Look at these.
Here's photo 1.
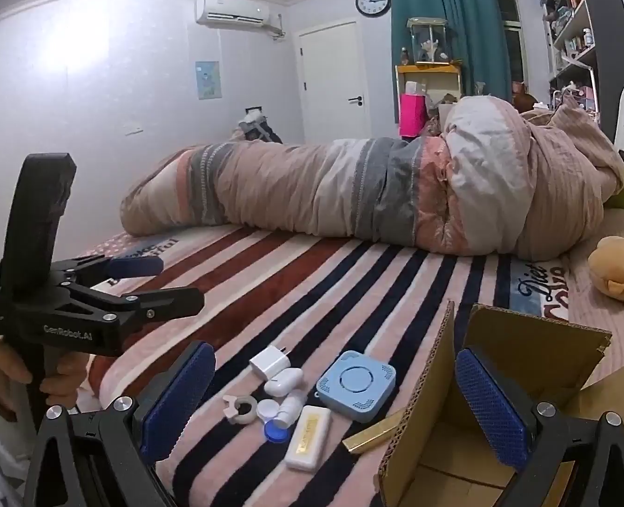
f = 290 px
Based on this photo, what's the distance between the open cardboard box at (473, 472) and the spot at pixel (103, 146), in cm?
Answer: 262.0 cm.
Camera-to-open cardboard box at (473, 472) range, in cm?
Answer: 19.7 cm.
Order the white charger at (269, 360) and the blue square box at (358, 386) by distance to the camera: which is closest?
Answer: The blue square box.
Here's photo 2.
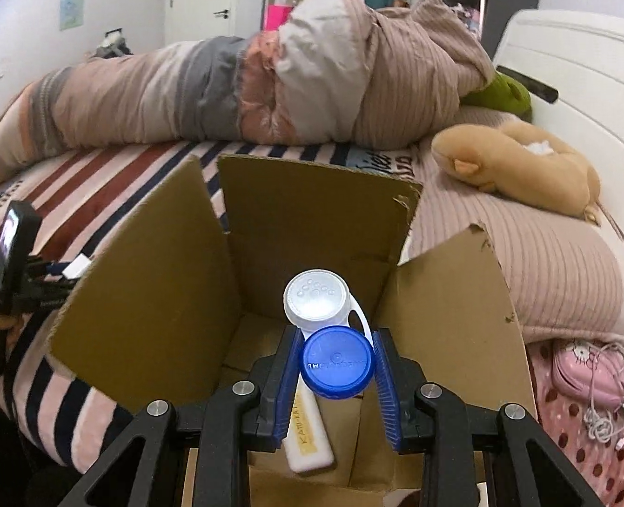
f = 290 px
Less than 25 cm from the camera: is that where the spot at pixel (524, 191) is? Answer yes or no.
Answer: No.
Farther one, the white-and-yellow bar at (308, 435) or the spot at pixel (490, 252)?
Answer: The white-and-yellow bar at (308, 435).
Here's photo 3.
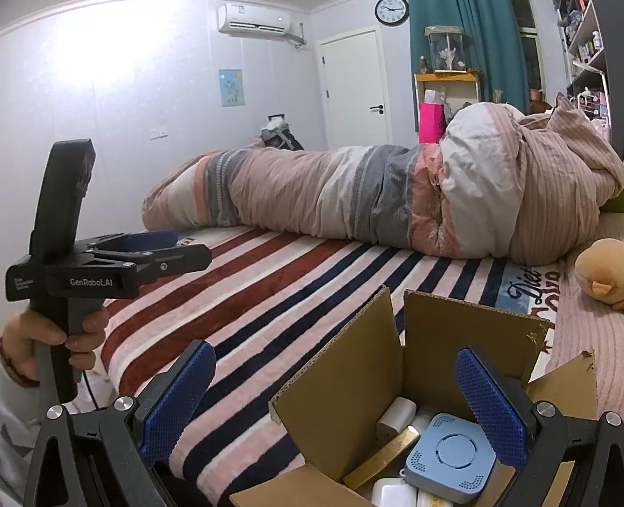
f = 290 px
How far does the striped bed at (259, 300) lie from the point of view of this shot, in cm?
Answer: 58.3 cm.
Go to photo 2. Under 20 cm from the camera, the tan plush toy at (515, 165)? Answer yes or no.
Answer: No.
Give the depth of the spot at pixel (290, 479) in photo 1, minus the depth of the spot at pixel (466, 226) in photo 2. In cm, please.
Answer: -6.8 cm.
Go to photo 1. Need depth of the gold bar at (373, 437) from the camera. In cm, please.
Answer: 25.9 cm.
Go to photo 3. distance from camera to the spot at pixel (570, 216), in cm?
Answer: 38.8 cm.
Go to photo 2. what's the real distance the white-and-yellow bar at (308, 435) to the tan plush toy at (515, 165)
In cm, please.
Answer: 41.7 cm.
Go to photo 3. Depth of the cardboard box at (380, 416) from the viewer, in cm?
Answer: 26.3 cm.
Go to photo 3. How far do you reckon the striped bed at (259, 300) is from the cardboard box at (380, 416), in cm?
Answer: 37.5 cm.
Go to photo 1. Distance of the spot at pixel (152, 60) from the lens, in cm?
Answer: 180.4 cm.
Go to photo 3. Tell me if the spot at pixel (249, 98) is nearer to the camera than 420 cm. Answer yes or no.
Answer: Yes.
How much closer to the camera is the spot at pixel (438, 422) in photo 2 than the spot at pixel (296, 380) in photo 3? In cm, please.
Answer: 11.4 cm.
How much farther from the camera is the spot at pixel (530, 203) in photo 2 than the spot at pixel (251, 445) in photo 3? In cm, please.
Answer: 4.5 cm.
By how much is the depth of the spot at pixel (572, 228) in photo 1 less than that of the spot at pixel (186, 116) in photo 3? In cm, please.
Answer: 183.8 cm.
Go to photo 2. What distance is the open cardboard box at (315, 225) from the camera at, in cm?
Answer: 19.5 cm.
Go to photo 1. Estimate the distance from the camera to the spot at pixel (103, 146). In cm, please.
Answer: 171.4 cm.
